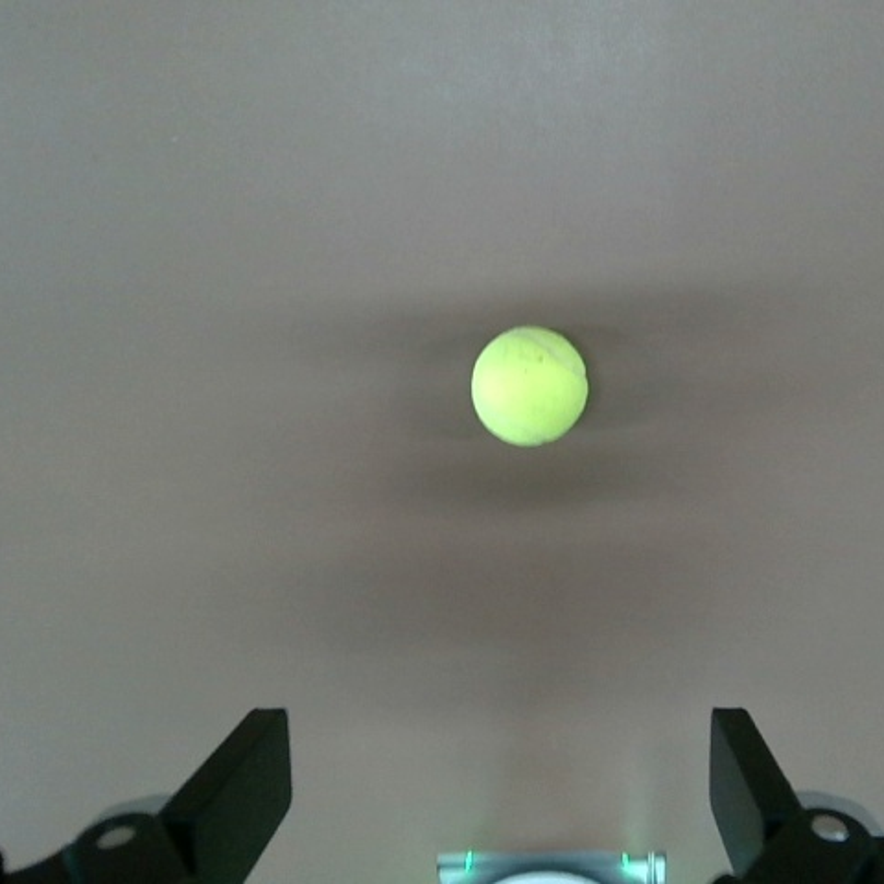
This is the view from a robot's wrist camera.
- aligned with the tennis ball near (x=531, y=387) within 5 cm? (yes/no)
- No.
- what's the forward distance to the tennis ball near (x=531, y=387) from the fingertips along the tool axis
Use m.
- Approx. 0.224 m.
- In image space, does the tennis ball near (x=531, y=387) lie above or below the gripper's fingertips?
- Above.
